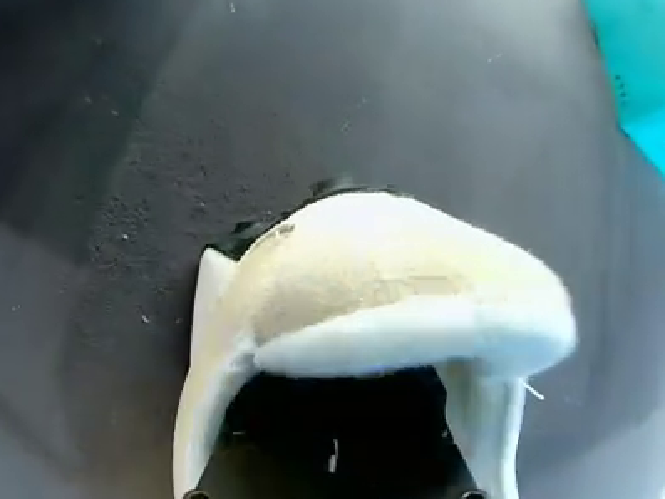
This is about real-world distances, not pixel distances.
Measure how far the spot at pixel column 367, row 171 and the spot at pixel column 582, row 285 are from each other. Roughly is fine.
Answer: 20 cm
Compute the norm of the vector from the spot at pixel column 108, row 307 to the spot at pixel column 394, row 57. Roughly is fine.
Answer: 20 cm
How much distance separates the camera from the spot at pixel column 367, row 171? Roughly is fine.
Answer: 17 cm
